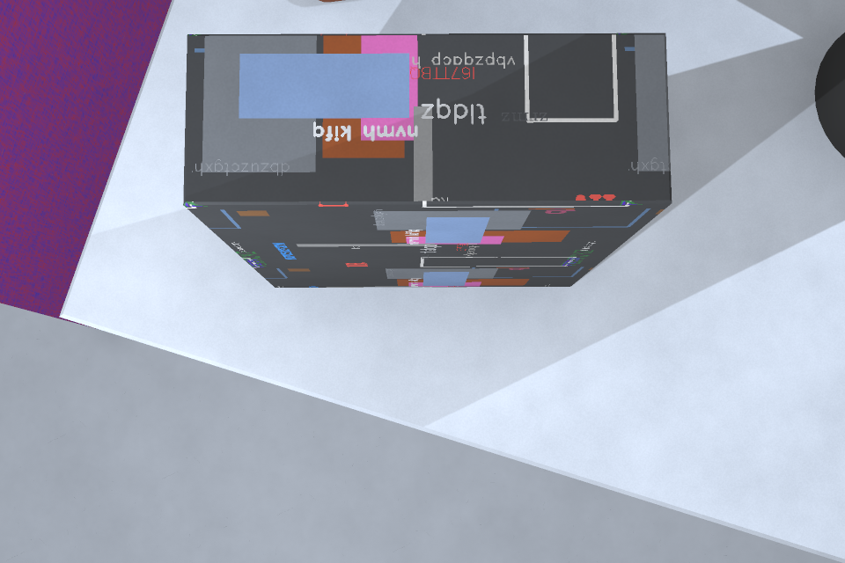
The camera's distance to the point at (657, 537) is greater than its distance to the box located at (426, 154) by 104.1 centimetres.
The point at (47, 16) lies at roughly 90.8 centimetres from the camera.
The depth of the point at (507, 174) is 32.2 centimetres.
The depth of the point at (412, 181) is 32.1 centimetres.
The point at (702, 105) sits 54.5 centimetres from the camera.
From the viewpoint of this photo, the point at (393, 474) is 137.2 centimetres away.
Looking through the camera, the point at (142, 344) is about 139.0 centimetres away.
